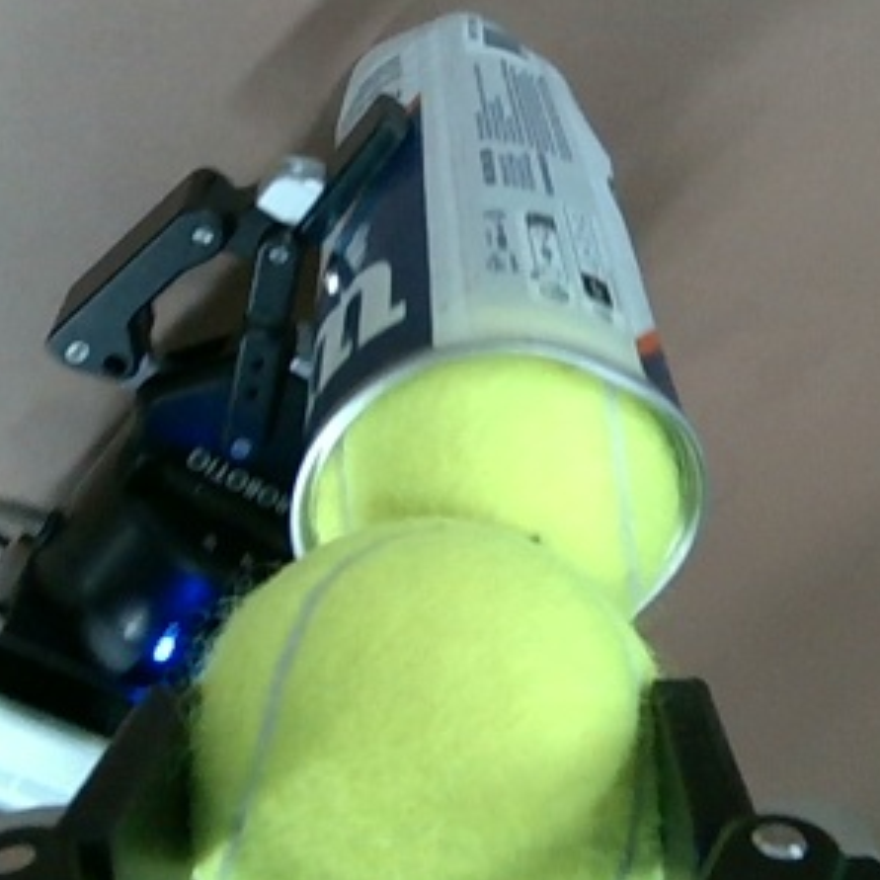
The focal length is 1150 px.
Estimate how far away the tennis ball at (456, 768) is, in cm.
14.0
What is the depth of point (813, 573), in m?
0.52
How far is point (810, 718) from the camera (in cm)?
57.6
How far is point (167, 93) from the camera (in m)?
0.37
